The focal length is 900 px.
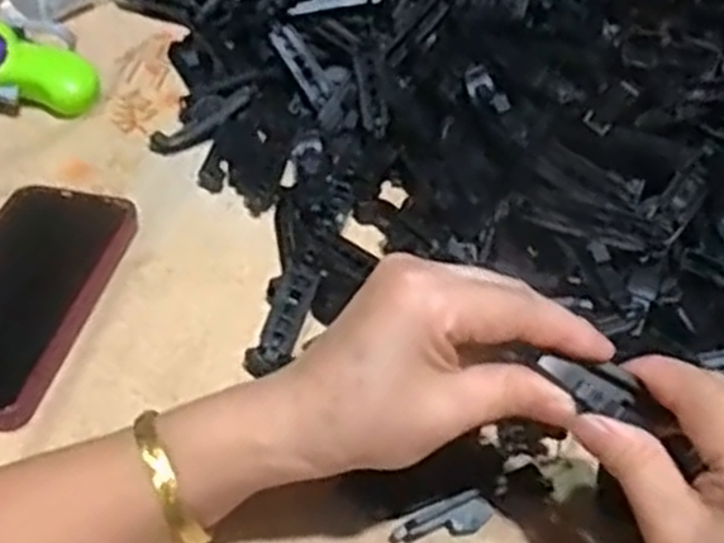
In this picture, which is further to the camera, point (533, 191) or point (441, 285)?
point (533, 191)

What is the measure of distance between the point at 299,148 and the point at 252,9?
11.3 centimetres

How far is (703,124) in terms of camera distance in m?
0.507

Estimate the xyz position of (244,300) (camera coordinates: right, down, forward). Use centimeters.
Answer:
(-6.4, 1.7, 49.4)

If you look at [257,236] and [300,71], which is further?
[300,71]

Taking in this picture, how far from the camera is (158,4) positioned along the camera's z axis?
0.683 meters

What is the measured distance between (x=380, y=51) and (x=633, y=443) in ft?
1.136

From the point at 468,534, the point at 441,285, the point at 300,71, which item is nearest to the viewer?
the point at 441,285

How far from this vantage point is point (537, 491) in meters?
0.414

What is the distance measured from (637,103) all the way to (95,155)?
1.069 ft

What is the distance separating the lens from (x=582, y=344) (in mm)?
320

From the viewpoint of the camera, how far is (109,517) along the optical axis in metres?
0.328

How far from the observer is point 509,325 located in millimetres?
313

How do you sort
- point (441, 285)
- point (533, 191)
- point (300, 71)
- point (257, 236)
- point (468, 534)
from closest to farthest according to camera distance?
point (441, 285) < point (468, 534) < point (533, 191) < point (257, 236) < point (300, 71)

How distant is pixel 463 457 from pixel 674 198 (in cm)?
17.2

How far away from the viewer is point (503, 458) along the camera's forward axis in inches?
16.97

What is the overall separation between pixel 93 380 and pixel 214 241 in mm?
118

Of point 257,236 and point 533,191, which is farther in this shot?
point 257,236

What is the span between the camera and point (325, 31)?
60.6cm

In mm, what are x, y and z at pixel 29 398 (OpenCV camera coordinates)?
(-160, 62, 429)

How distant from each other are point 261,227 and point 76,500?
0.241 meters

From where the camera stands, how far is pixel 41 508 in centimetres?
32.3

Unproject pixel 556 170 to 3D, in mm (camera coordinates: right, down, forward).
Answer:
(101, -52, 474)
